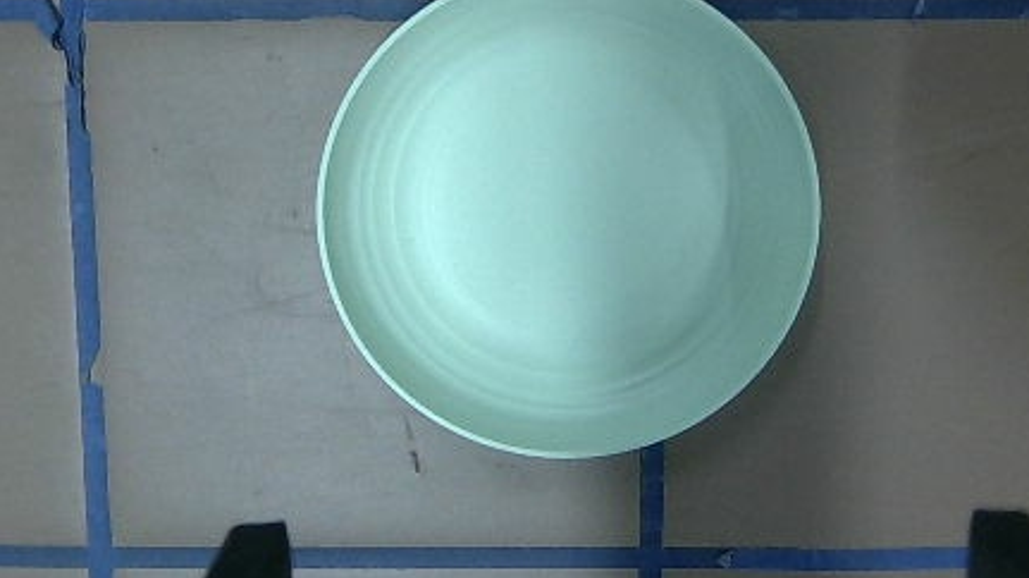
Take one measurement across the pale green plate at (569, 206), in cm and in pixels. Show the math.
Physical size ≈ 19.8 cm
Opposite edges: (318, 211), (817, 211)
Apparent size = 817 - 318 = 499 px
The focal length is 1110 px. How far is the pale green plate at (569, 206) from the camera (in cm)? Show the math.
Distance = focal length * physical size / apparent size = 1110 * 19.8 / 499 = 44.0 cm
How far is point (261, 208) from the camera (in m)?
0.47
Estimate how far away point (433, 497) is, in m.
0.48
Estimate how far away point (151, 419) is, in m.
0.48
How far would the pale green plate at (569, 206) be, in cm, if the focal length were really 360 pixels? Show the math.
Distance = focal length * physical size / apparent size = 360 * 19.8 / 499 = 14.3 cm
